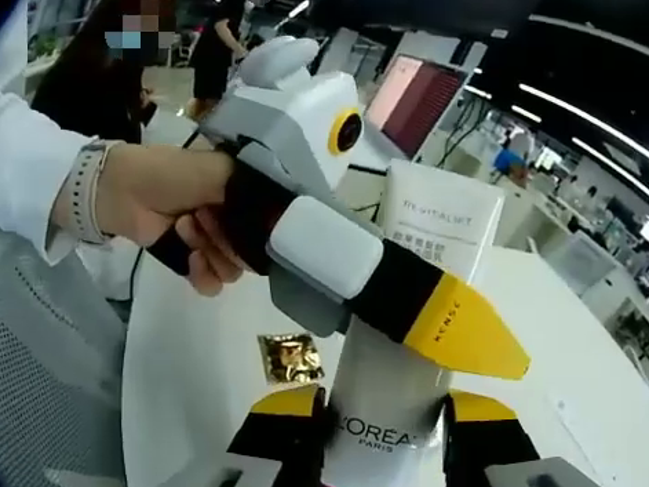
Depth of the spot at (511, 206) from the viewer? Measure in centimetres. The camera is 221.1 centimetres from the spot at (511, 206).
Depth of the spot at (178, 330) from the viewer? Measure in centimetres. The camera is 28.7 centimetres from the spot at (178, 330).
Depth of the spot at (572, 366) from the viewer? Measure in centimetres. The camera is 41.0 centimetres from the spot at (572, 366).
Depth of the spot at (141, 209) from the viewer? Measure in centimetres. The camera is 12.6 centimetres from the spot at (141, 209).
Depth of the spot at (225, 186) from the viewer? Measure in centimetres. The camera is 11.8 centimetres from the spot at (225, 186).
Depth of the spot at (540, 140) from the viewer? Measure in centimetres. The camera is 383.4 centimetres from the spot at (540, 140).
